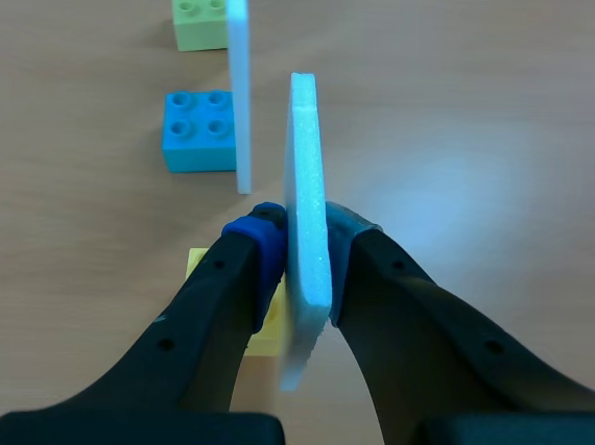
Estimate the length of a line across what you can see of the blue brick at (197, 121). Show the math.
Real span ~ 3.6 cm
Opposite edges: (196, 93), (199, 171)
Span in pixels = sqrt((199 - 196)**2 + (171 - 93)**2) = 78 px
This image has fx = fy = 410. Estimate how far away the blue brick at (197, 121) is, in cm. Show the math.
Depth = focal length * real span / span in pixels = 410 * 3.6 / 78 = 18.9 cm
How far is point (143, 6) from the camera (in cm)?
24.5
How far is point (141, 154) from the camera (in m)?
0.20
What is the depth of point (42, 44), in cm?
22.5
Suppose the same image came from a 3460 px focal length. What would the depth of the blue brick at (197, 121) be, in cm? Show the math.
Depth = focal length * real span / span in pixels = 3460 * 3.6 / 78 = 159.7 cm
